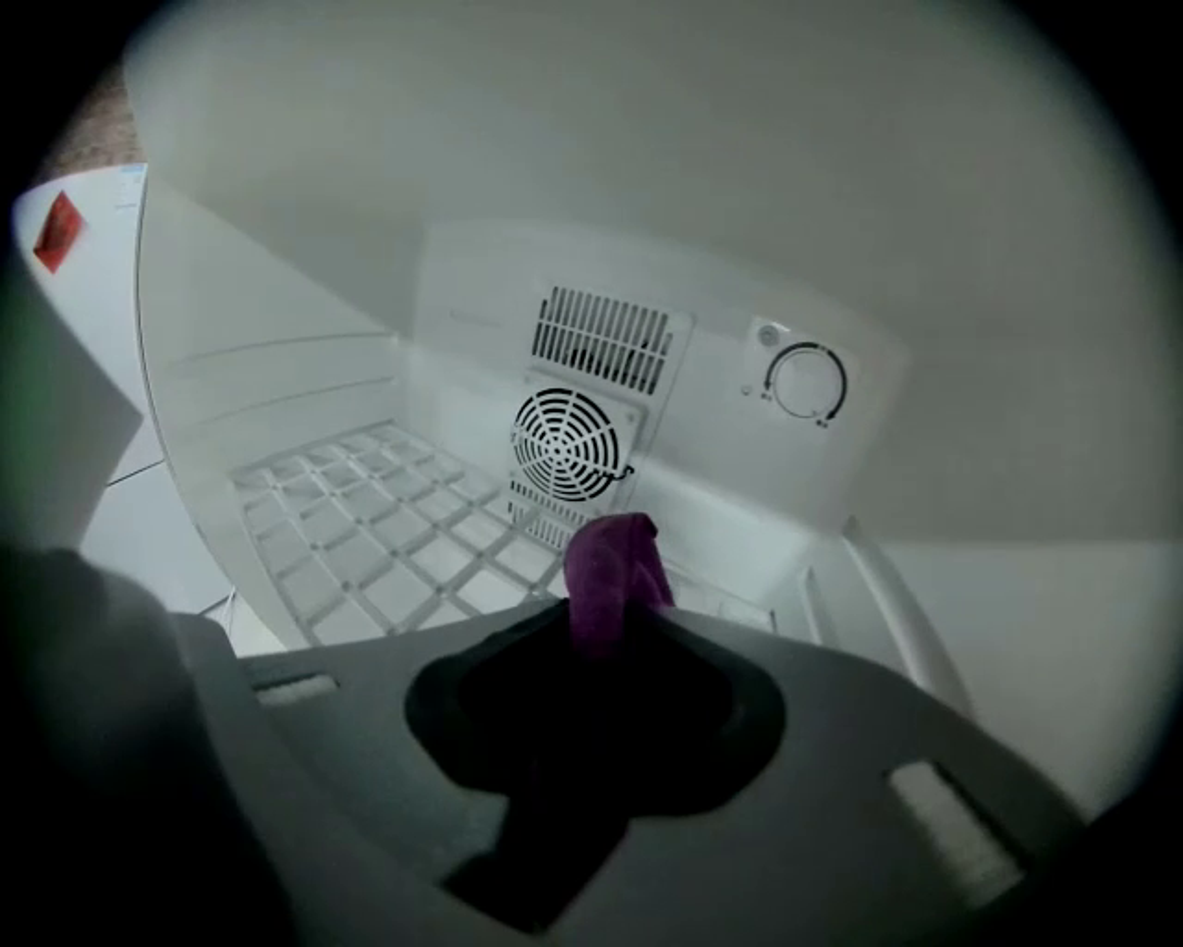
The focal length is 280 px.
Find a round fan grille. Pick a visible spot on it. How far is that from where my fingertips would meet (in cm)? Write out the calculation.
Where the fingertips would meet: at (578, 600), depth ≈ 10.7 cm
Round fan grille: at (572, 446), depth ≈ 17.0 cm
Forward = object depth − fingertip depth = 17.0 − 10.7 = 6.3 cm
Right of the fingertips ≈ -0.7 cm
Down from the fingertips ≈ -6.6 cm
Straight-line distance = √(forward² + right² + down²) = √(6.3² + (-0.7)² + (-6.6)²) = 9.2 cm
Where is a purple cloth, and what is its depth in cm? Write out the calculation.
Location: (618, 570)
Edge pixels: (598, 518), (624, 626)
Size in pixels = √((624 − 598)² + (626 − 518)²) = 111 px
True size ≈ 4.3 cm
Depth = focal length × true size / size in pixels = 280 × 4.3 / 111 = 10.8 cm
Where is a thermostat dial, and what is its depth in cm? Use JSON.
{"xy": [806, 381], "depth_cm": 11.1}
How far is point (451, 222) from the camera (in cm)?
14.2
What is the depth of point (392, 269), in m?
0.157
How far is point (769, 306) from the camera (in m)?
0.105
